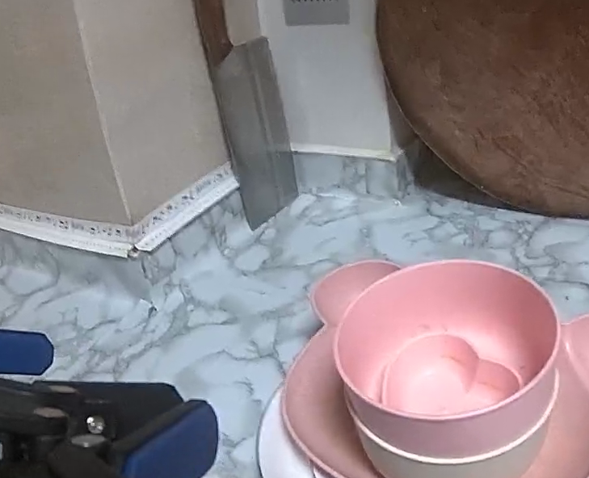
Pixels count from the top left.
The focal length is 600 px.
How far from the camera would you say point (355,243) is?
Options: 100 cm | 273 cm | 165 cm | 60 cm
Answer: 60 cm
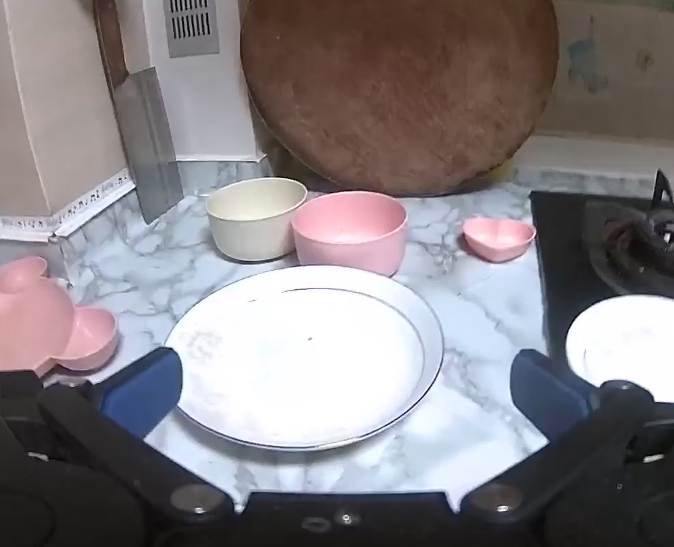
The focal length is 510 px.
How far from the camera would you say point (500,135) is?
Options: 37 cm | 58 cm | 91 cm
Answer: 58 cm
